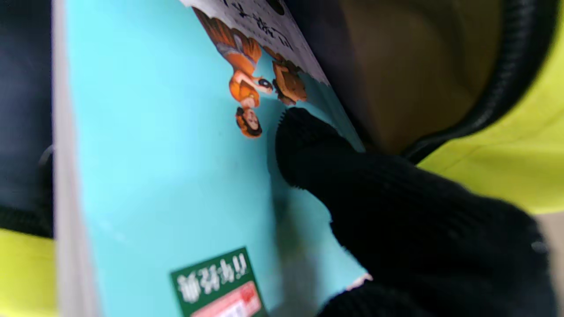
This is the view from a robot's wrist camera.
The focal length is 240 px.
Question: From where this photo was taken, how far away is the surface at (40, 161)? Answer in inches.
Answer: The surface at (40, 161) appears at a camera distance of 4.2 inches.

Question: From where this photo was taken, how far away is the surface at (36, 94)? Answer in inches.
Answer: The surface at (36, 94) appears at a camera distance of 4.4 inches.

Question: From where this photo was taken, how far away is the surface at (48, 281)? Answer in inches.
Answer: The surface at (48, 281) appears at a camera distance of 3.8 inches.

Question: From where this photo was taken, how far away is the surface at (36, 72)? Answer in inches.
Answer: The surface at (36, 72) appears at a camera distance of 4.5 inches.

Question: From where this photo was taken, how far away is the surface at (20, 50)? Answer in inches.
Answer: The surface at (20, 50) appears at a camera distance of 4.4 inches.

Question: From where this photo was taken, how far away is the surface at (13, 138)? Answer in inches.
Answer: The surface at (13, 138) appears at a camera distance of 4.0 inches.

